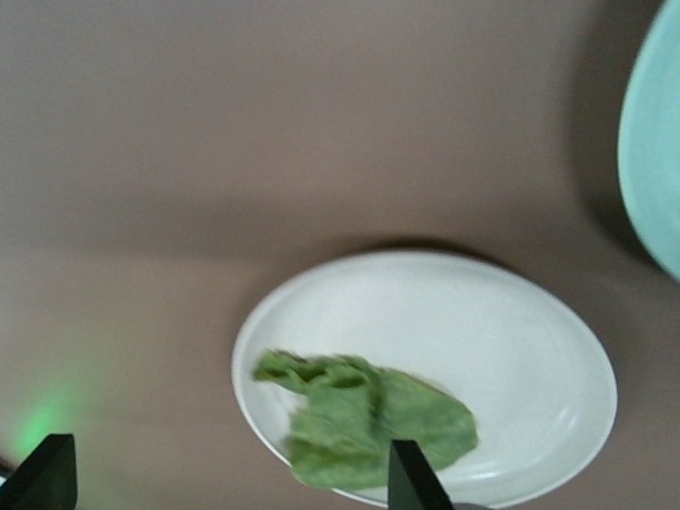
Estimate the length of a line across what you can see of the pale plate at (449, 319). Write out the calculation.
Actual size ≈ 19.4 cm
Edge pixels: (241, 329), (615, 415)
Size in pixels = √((615 - 241)² + (415 - 329)²) = 384 px
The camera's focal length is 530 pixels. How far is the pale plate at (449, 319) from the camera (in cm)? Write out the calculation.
Distance = focal length × actual size / size in pixels = 530 × 19.4 / 384 = 26.8 cm
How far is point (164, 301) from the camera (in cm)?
32.4
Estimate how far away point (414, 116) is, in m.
0.224
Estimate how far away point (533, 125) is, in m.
0.215
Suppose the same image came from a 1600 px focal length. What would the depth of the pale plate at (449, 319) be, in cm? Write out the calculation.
Distance = focal length × actual size / size in pixels = 1600 × 19.4 / 384 = 80.8 cm
